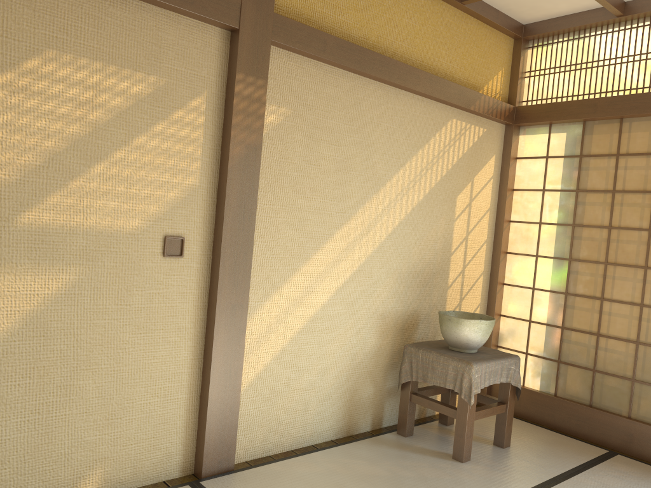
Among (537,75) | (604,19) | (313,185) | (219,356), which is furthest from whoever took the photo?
(537,75)

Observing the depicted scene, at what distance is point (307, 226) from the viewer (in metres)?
3.21

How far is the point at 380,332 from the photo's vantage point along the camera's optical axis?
3.69 metres

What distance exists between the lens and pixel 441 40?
3839 mm

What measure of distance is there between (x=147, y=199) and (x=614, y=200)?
309 cm

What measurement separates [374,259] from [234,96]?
140 cm

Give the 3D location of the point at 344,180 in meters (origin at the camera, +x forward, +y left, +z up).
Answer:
(3.36, -0.11, 0.38)

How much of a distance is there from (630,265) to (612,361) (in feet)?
2.18

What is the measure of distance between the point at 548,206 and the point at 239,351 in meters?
2.64

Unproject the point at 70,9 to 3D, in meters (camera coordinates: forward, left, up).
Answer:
(2.30, 1.04, 0.96)

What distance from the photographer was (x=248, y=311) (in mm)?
2994

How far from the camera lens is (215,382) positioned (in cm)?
281

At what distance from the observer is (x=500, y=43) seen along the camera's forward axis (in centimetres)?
430

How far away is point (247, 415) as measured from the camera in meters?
3.05

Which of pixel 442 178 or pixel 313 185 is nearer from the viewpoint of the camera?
pixel 313 185

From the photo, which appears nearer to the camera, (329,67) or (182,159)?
(182,159)

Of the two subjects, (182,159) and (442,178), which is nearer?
(182,159)

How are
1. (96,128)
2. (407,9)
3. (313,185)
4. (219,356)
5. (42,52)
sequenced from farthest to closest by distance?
(407,9) > (313,185) > (219,356) > (96,128) > (42,52)

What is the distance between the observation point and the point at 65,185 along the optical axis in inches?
92.4

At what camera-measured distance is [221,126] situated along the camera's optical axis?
110 inches

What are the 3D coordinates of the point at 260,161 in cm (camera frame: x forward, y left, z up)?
(287, 33, 42)

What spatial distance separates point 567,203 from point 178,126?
2.88 metres

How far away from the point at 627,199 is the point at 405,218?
1.52 meters
